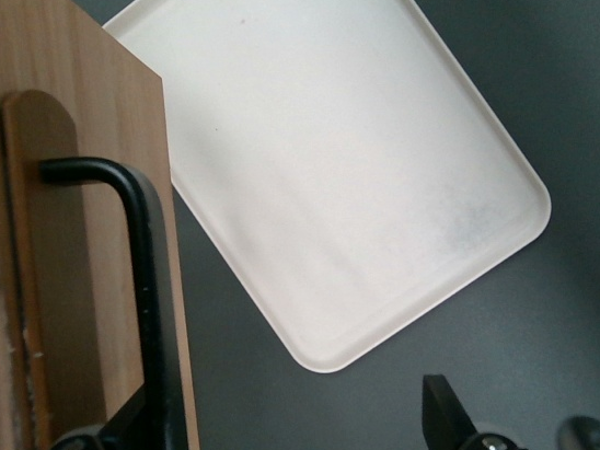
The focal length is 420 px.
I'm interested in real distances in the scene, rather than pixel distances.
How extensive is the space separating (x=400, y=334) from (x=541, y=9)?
1.027 ft

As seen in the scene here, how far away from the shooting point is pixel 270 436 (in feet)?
1.294

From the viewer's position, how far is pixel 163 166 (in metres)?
0.238

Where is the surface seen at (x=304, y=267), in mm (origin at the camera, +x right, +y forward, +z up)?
(5, 387, -39)

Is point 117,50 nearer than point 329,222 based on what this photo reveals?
Yes

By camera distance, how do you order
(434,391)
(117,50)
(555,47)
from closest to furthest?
(434,391), (117,50), (555,47)

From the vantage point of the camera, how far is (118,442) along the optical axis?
10.7 cm

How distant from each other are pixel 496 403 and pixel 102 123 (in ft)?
1.257

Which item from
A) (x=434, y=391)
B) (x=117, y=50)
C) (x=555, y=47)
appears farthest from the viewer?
(x=555, y=47)

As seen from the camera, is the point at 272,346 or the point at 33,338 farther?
the point at 272,346

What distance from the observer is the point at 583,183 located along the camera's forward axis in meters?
0.358

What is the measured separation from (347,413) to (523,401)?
0.529ft

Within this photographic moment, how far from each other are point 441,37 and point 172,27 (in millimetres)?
244

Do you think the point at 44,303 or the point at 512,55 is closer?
the point at 44,303

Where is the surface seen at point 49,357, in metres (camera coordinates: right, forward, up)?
(-0.076, 0.130, -0.040)

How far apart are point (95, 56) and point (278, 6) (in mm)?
248

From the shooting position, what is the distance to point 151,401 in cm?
12.4

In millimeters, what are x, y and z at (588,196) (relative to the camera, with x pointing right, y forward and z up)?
(255, 358, 25)

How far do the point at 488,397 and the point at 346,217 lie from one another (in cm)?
21.1

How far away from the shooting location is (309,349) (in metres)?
0.387

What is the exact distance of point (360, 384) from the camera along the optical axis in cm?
38.4

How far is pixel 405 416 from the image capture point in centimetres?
38.0

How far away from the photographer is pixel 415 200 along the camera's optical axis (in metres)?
0.375
